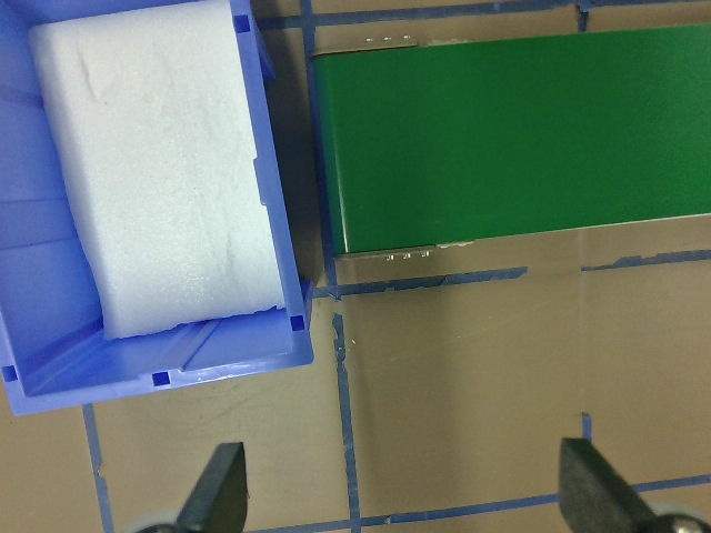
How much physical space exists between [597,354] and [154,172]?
0.443m

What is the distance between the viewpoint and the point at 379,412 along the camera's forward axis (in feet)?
1.648

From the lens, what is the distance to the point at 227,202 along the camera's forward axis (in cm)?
43.0

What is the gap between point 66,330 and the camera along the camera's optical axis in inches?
15.61

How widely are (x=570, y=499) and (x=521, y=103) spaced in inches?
12.93

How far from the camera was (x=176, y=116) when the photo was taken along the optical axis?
419mm

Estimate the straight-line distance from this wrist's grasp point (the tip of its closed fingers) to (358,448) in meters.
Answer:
0.366

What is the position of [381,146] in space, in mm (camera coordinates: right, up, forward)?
(18, 94, 395)

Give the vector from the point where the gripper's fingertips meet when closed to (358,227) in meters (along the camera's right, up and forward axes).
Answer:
(-0.013, 0.090, 0.242)

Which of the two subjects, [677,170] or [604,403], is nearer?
[677,170]

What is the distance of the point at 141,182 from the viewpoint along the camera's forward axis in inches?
16.67

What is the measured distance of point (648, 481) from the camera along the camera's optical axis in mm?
533

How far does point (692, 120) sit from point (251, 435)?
0.472 metres

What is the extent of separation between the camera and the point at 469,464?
1.695 ft

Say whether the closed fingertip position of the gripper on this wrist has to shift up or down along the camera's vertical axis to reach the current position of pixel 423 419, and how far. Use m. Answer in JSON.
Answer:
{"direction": "down", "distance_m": 0.091}

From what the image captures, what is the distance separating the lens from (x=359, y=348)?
491 mm

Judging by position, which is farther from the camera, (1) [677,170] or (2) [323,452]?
(2) [323,452]

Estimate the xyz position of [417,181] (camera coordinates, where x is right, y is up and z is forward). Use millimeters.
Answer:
(45, 68, 400)

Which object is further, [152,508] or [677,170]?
[152,508]

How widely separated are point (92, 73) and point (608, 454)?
593mm

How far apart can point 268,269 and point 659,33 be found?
36.3cm

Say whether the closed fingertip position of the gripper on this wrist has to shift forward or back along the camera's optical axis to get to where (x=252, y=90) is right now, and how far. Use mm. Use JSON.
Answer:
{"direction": "forward", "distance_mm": 159}

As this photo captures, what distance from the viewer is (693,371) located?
0.518 m

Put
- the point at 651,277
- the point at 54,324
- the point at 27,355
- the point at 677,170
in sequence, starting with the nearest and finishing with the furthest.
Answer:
1. the point at 27,355
2. the point at 54,324
3. the point at 677,170
4. the point at 651,277

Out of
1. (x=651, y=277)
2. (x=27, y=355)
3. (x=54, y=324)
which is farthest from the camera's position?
(x=651, y=277)

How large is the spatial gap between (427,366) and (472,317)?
65 millimetres

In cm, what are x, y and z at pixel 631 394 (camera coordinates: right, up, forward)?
(27.4, -12.7, 51.7)
